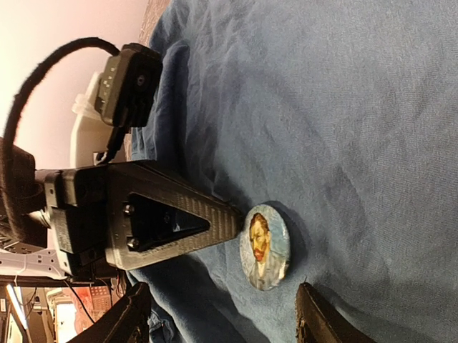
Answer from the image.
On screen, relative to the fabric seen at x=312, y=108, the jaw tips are lower.
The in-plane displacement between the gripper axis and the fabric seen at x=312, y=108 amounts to 38 millimeters right and 69 millimeters up.
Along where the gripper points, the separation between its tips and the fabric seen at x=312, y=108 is 38 millimeters.
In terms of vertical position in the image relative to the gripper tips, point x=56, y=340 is further down.
